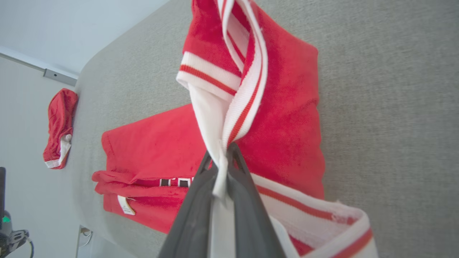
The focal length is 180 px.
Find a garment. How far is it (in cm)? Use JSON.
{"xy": [62, 105], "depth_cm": 42.9}
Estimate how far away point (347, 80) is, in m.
0.13
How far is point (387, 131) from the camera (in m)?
0.12
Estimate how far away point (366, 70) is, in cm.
12.7
